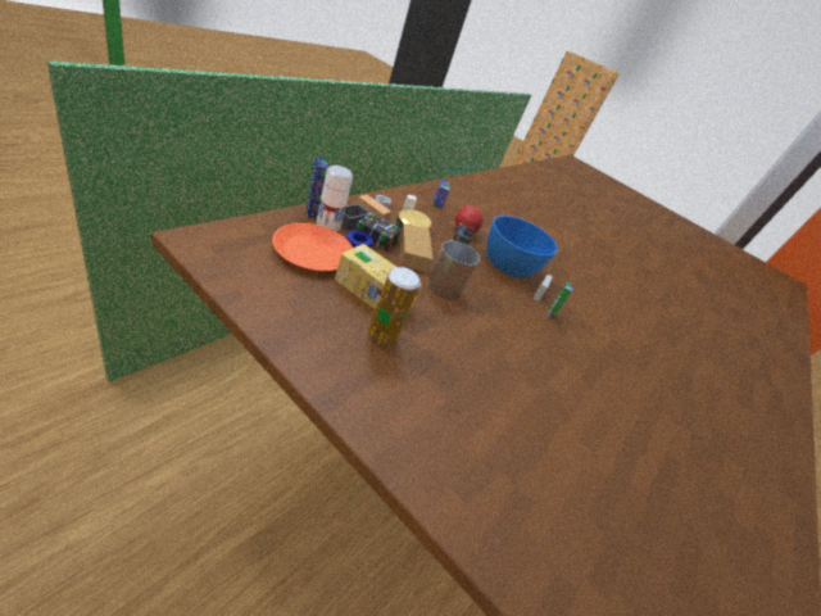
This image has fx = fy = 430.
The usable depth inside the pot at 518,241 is 0.076m.
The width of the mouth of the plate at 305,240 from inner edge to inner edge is 0.153m.
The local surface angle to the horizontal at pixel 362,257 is 0 deg.
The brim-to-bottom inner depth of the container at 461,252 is 0.090m.
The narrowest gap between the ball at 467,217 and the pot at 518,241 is 0.030m.
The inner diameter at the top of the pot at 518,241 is 0.161m.
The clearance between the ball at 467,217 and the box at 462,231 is 0.031m.
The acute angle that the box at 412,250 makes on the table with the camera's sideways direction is 88 deg.
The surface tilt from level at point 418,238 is 0 deg.
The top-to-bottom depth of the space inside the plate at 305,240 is 0.014m.
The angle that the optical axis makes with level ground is 37 deg.
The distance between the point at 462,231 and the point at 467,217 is 0.050m.
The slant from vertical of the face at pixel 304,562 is 90 deg.
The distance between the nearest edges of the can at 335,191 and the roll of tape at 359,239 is 0.028m.
